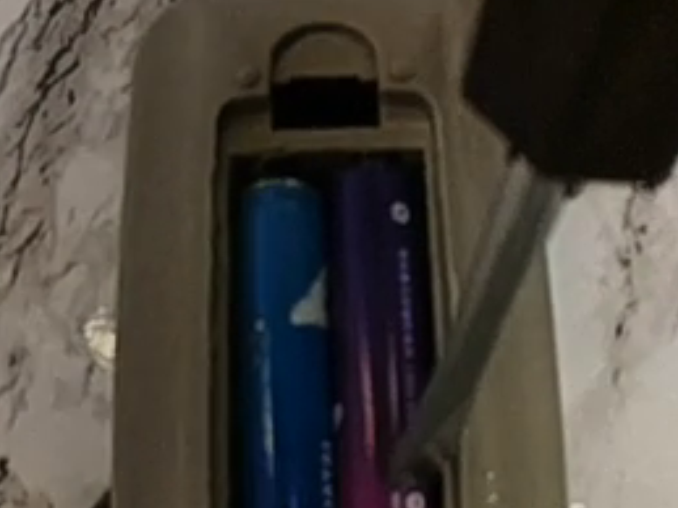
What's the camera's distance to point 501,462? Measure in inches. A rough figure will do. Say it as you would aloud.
Three inches

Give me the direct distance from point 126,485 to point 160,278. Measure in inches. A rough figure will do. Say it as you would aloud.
One inch

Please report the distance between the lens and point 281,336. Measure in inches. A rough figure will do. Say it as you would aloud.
Four inches

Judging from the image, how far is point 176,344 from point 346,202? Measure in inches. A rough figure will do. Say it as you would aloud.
One inch

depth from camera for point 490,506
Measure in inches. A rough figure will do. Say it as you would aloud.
Three inches

